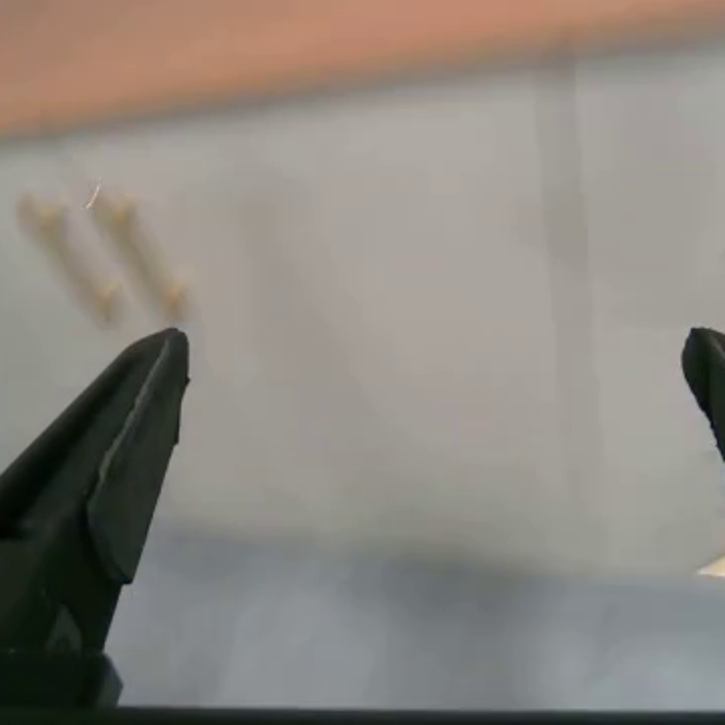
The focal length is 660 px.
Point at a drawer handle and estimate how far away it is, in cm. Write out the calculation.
Location: (43, 218)
Edge pixels: (26, 195), (118, 311)
Apparent size = √((118 - 26)² + (311 - 195)²) = 148 px
True size ≈ 13.0 cm
Depth = focal length × true size / apparent size = 660 × 13.0 / 148 = 58.0 cm
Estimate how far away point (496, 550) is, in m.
0.788
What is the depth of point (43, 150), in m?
0.528
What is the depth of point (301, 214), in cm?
51.2
